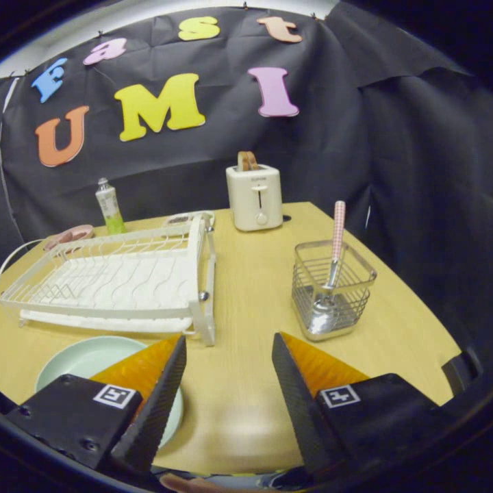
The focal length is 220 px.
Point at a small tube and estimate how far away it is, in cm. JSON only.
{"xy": [109, 206], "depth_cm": 58.1}
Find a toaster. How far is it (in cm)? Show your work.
Position in the image: (254, 196)
Opposite edges: (229, 199), (280, 195)
Size in the image = √((280 − 229)² + (199 − 195)²) = 51 px
True size ≈ 12.4 cm
Depth = focal length × true size / size in the image = 220 × 12.4 / 51 = 53.5 cm
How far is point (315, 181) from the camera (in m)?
0.82
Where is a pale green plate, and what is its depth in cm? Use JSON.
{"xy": [88, 359], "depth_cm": 21.5}
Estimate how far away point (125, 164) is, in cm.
74.6
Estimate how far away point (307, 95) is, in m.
0.63
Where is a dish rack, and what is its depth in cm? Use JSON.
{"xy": [116, 281], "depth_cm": 38.2}
